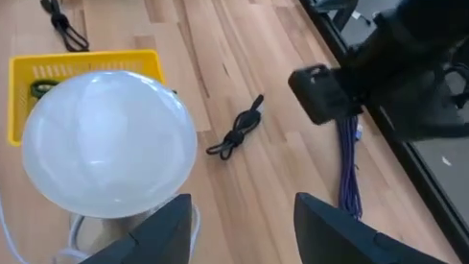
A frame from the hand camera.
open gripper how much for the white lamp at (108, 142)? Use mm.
about 90 millimeters

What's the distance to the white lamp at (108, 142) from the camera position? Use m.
about 0.165 meters

